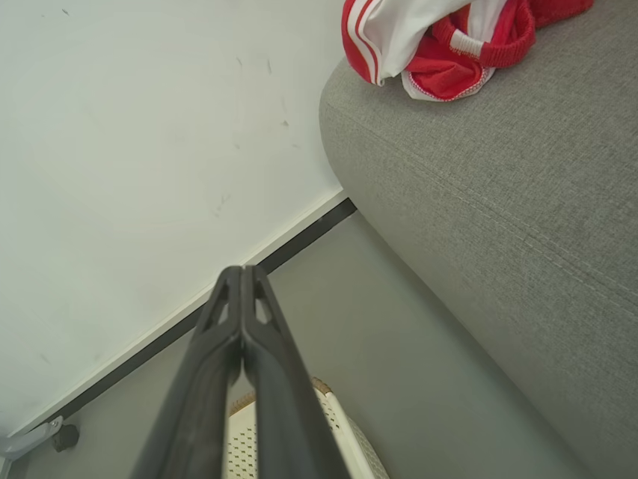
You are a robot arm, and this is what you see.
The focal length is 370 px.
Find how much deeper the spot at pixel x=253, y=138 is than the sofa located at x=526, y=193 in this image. 399 mm
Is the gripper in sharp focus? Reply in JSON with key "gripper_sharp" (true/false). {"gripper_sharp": false}
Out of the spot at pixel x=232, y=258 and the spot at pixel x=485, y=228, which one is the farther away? the spot at pixel x=232, y=258
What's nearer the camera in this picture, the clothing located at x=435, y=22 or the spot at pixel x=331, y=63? the clothing located at x=435, y=22
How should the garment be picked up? Pinch a loose fold of the fabric and lift it gently so it doesn't snag.
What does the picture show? A gripper points down at a grey floor with a pale perforated basket, beside a grey upholstered seat with red and white clothing on it and a scuffed white wall.
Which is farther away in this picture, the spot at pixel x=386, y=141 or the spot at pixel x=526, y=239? the spot at pixel x=386, y=141
